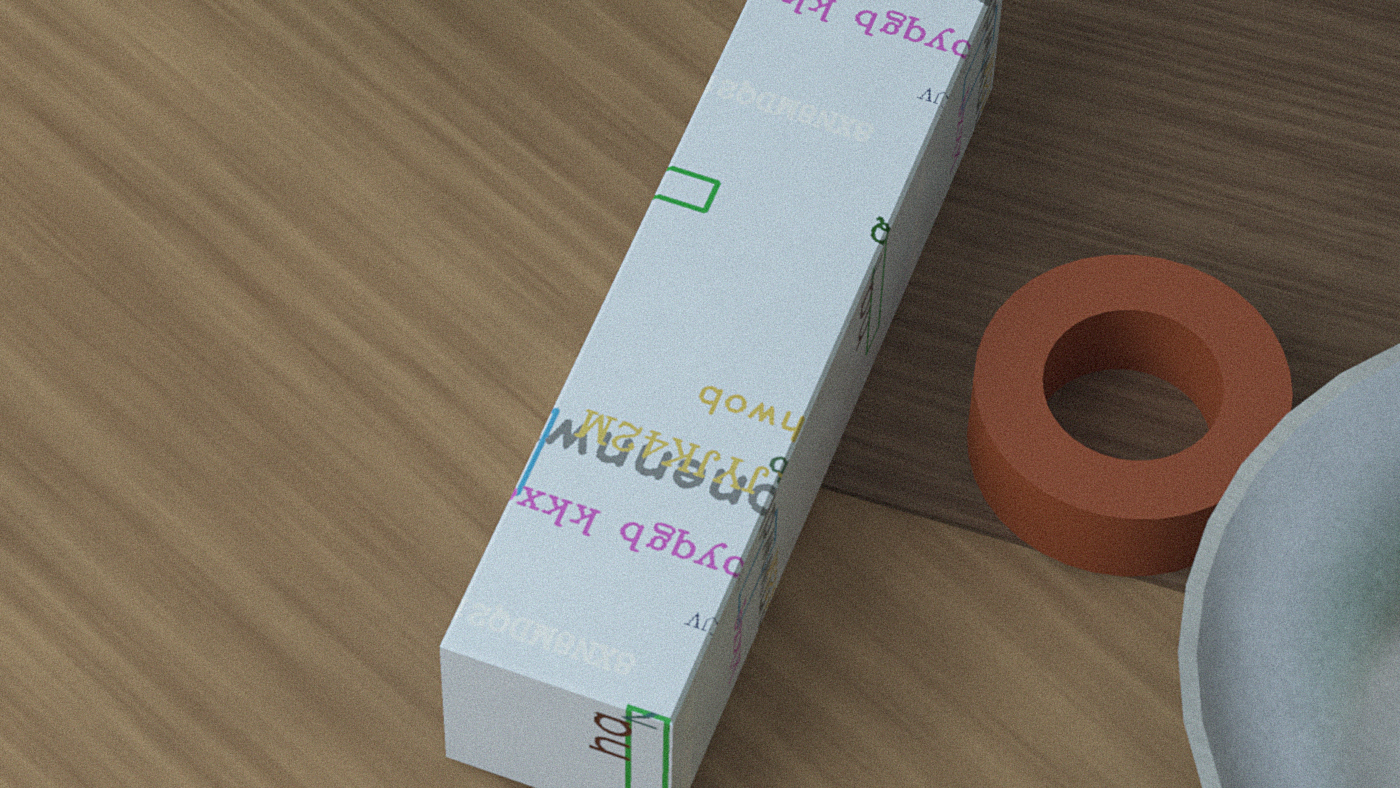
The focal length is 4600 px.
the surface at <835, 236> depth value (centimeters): 80.3
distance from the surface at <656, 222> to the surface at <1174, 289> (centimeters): 9.5
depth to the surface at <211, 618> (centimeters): 80.5
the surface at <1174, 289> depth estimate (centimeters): 82.2
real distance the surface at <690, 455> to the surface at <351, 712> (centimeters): 7.6
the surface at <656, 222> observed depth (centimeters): 80.4
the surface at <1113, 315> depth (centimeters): 82.0
